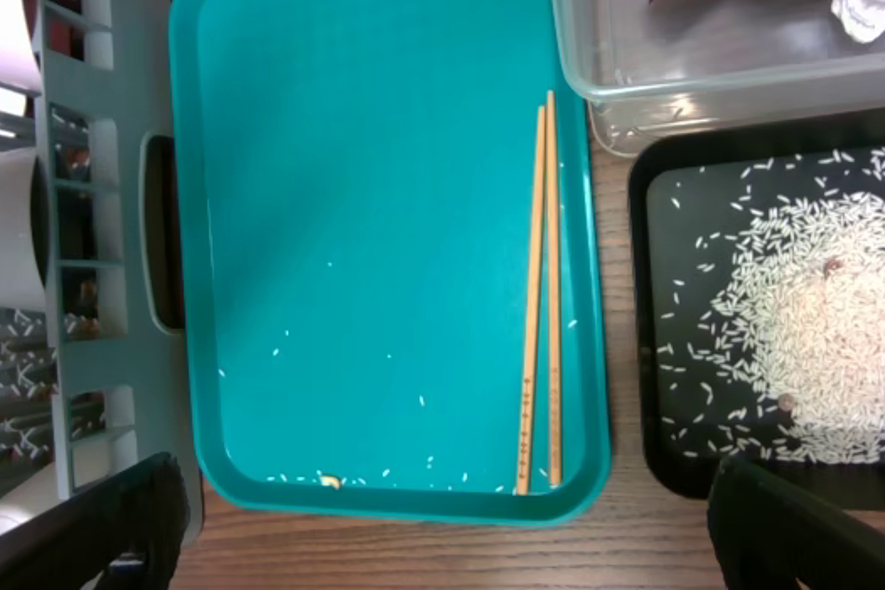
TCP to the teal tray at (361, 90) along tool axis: 326mm
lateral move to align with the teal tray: 60mm left
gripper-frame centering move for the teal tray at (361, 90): 60mm left, 37mm up
